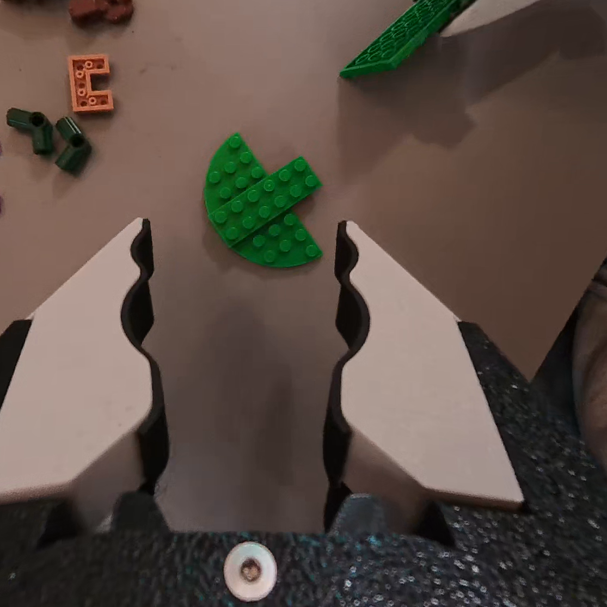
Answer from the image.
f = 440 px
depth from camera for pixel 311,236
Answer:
Around 7.5 in.
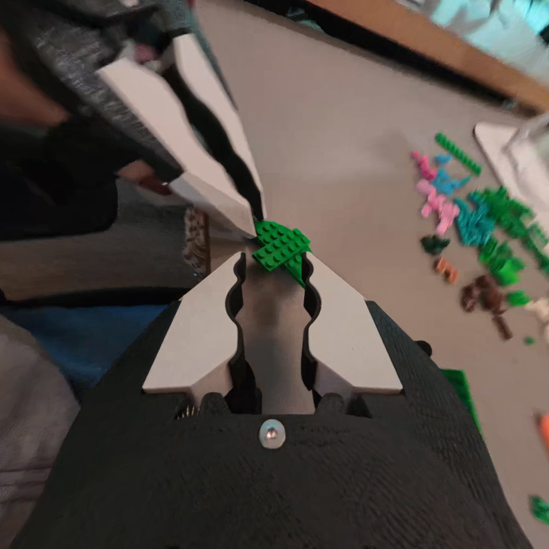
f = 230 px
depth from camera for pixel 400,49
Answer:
Around 13.3 in.
